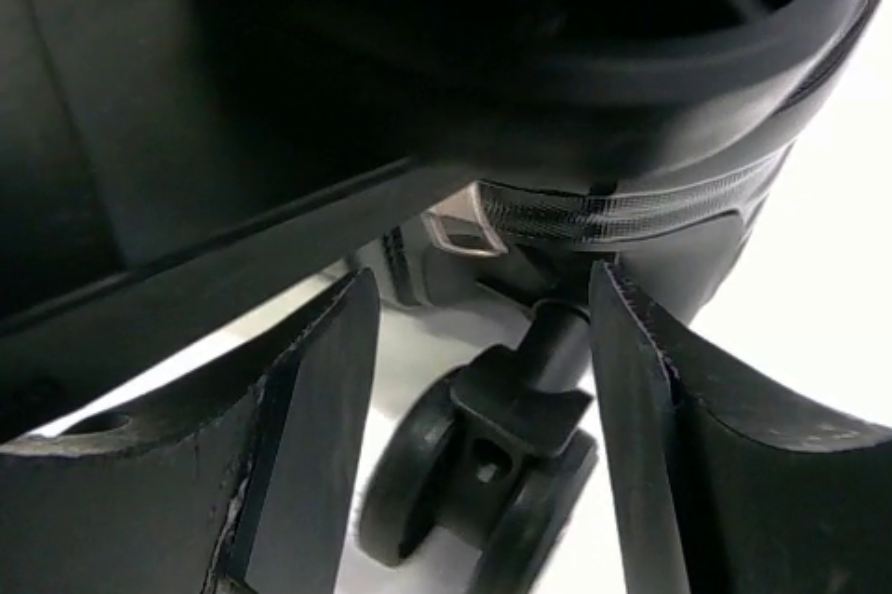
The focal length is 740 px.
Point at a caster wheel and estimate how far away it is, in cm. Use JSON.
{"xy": [529, 529], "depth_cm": 16.9}
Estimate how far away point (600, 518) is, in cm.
20.3
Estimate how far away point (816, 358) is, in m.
0.230
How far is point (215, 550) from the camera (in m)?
0.067
